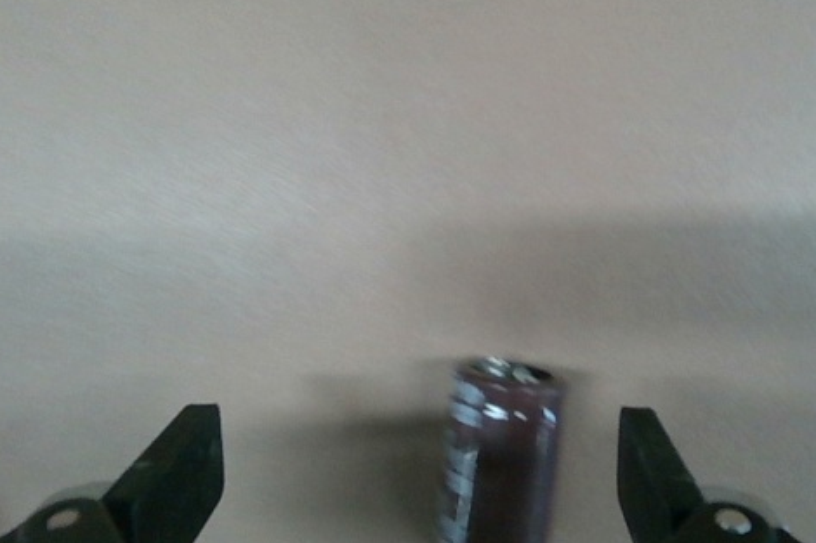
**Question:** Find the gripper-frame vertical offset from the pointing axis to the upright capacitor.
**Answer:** 0.6 cm down

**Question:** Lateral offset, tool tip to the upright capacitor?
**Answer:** 1.9 cm right

